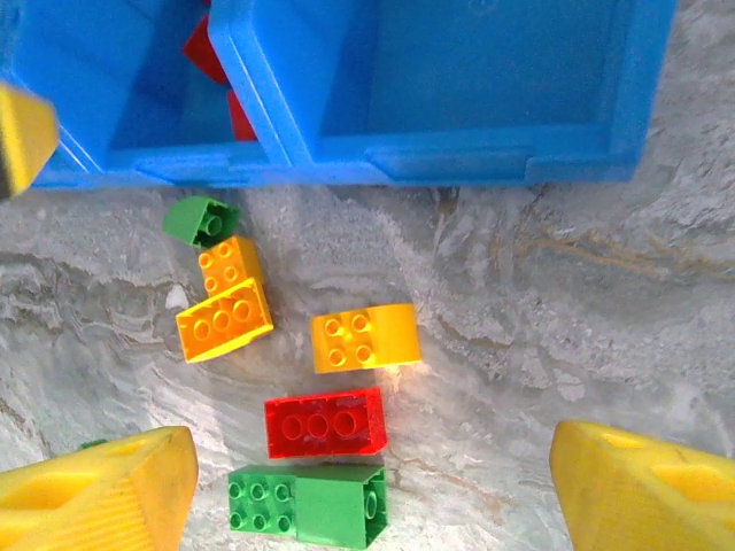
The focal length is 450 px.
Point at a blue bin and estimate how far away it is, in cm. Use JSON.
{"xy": [486, 92], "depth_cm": 24.5}
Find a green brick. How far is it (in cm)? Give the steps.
Pixel: (200, 220)
Opposite edges: (169, 210), (232, 233)
Apparent size = sqrt((232 - 169)**2 + (233 - 210)**2) = 67 px
Actual size ~ 4.2 cm
Depth = focal length * actual size / apparent size = 450 * 4.2 / 67 = 28.2 cm
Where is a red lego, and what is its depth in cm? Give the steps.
Pixel: (342, 424)
Opposite edges: (266, 434), (384, 420)
Apparent size = sqrt((384 - 266)**2 + (434 - 420)**2) = 119 px
Actual size ~ 6.7 cm
Depth = focal length * actual size / apparent size = 450 * 6.7 / 119 = 25.3 cm
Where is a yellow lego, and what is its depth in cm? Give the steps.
Pixel: (373, 338)
Opposite edges: (312, 344), (417, 332)
Apparent size = sqrt((417 - 312)**2 + (344 - 332)**2) = 106 px
Actual size ~ 5.9 cm
Depth = focal length * actual size / apparent size = 450 * 5.9 / 106 = 25.0 cm
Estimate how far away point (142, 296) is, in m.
0.329
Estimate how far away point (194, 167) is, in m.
0.256
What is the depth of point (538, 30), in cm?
23.8
